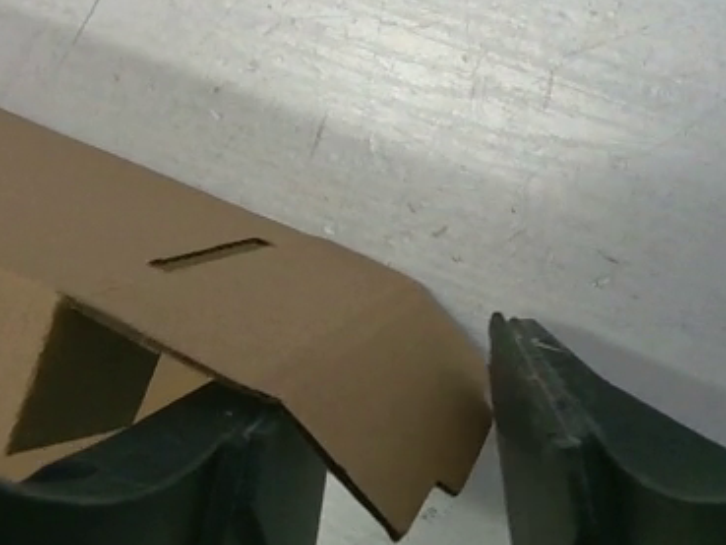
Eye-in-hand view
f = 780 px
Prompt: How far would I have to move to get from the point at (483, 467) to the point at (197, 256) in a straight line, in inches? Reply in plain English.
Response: Approximately 3.1 inches.

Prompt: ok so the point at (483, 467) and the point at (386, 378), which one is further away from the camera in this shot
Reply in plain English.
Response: The point at (483, 467) is further.

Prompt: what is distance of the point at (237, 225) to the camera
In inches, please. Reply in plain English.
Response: That's 6.6 inches.

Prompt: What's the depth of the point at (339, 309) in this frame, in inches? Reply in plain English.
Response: The camera is 5.4 inches from the point at (339, 309).

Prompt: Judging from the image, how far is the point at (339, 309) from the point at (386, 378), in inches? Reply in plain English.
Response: About 0.6 inches apart.

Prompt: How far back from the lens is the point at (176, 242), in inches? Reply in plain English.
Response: It's roughly 5.6 inches from the lens.

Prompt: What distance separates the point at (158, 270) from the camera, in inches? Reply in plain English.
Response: 5.0 inches, roughly.

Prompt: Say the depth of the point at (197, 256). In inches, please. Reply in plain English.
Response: I'd say 5.5 inches.

